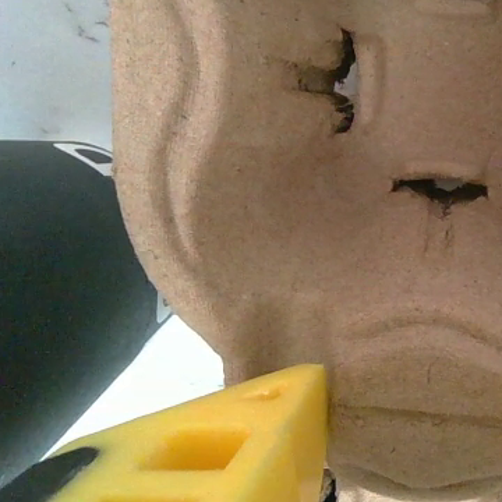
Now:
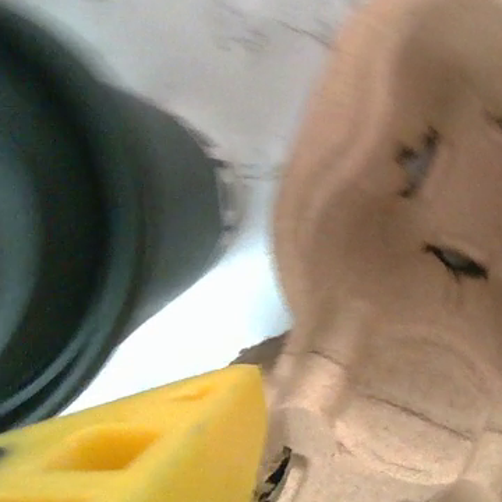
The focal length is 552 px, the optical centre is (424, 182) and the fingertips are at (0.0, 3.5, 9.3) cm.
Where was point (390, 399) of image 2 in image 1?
[383, 414]
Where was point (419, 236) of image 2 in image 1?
[381, 174]
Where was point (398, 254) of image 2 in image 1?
[364, 207]
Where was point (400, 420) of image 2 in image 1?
[407, 435]
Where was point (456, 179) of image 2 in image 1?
[396, 82]
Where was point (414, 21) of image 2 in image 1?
out of view
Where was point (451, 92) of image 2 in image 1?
out of view
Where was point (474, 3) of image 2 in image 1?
out of view
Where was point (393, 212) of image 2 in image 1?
[336, 156]
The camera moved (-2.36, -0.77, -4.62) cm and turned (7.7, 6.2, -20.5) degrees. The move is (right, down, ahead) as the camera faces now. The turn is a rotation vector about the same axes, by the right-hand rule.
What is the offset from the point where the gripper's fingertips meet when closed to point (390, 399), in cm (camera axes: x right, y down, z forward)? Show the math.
Match in image 1: (383, 414)
Lens distortion: small
Corrected for the turn = (383, 414) rotated by (-7.7, -6.2, 20.5) degrees = (218, 468)
Disparity in x = 218 - 390 = -172 px
Pixels from centre = 218 - 424 = -206 px
Depth = (focal length * move right - pixels from centre * move ahead) / disparity = (552 * (-2.36) - (-206) * (-4.62)) / (-172) = (-1302.72 - 951.72) / (-172) = -2254.44 / (-172) = 13.1 cm
Right of the camera = (x - centre x) * depth / focal length = (390 - 424) * 13.1 / 552 = -0.8 cm
Down from the camera = (y - centre y) * depth / focal length = (399 - 182) * 13.1 / 552 = 5.1 cm
Offset = (right, down, depth) - fingertips = (-0.8, 5.1, 13.1) - (0.0, 3.5, 9.3) = (-0.8, 1.6, 3.8) cm
Is that point where the fingertips would close? no
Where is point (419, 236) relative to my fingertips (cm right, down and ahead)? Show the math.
Match in image 1: (381, 174)
Lens distortion: small
Corrected for the turn = (381, 174) rotated by (-7.7, -6.2, 20.5) degrees = (313, 222)
Disparity in x = 313 - 419 = -106 px
Pixels from centre = 313 - 424 = -111 px
Depth = (focal length * move right - pixels from centre * move ahead) / disparity = (552 * (-2.36) - (-111) * (-4.62)) / (-106) = (-1302.72 - 512.82) / (-106) = -1815.54 / (-106) = 17.1 cm
Right of the camera = (x - centre x) * depth / focal length = (419 - 424) * 17.1 / 552 = -0.2 cm
Down from the camera = (y - centre y) * depth / focal length = (236 - 182) * 17.1 / 552 = 1.7 cm
Offset = (right, down, depth) - fingertips = (-0.2, 1.7, 17.1) - (0.0, 3.5, 9.3) = (-0.2, -1.8, 7.8) cm
Is that point where the fingertips would close? no
